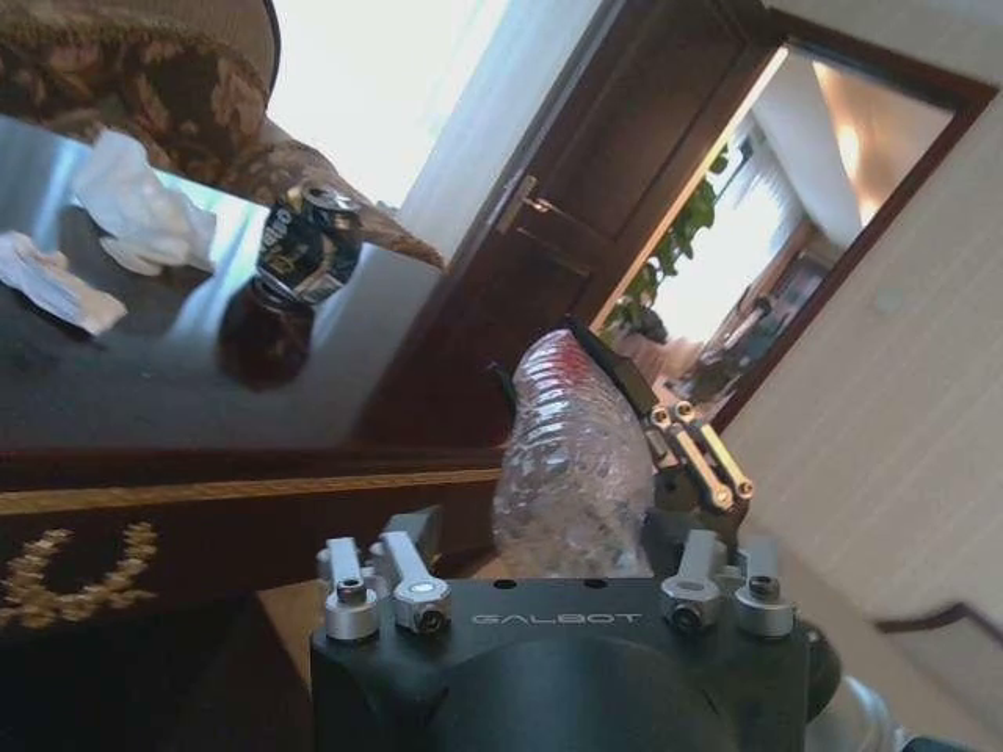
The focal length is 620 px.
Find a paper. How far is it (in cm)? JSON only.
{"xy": [36, 273], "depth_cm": 33.7}
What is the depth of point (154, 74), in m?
1.41
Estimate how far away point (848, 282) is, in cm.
222.1
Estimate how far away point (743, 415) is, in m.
2.43
